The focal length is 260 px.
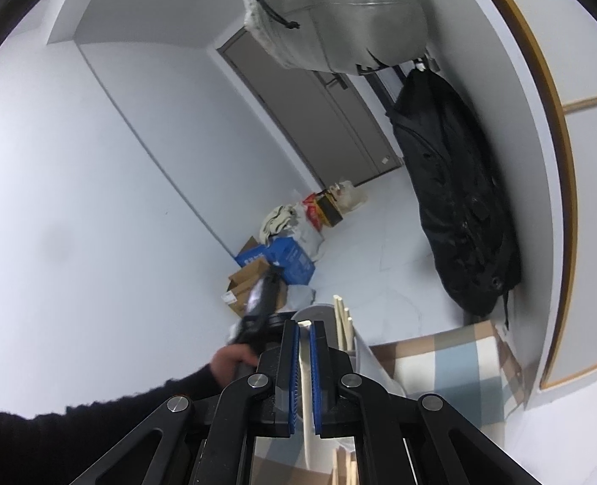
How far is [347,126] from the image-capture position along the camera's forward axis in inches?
86.90

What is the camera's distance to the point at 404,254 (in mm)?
1218

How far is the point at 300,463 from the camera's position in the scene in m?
0.271

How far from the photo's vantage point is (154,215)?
3.849 feet

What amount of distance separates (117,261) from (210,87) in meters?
1.699

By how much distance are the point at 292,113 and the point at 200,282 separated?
5.969ft

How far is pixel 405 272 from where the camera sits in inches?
43.56

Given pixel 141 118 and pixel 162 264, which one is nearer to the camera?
pixel 162 264

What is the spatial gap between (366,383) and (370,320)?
101.8 centimetres

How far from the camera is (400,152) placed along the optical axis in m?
2.187

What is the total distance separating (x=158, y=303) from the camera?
103.5cm

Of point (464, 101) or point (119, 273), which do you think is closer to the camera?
point (464, 101)

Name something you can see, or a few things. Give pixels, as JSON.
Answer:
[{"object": "thin white utensil handle", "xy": [305, 373]}]

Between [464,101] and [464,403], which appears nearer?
[464,403]

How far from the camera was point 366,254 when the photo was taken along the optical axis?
4.699ft

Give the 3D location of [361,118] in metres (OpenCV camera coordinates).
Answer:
(0.560, -1.123, 2.118)

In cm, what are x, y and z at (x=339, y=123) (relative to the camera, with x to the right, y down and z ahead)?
(36.9, -110.6, 221.0)

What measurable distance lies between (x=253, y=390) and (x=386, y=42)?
0.358 metres
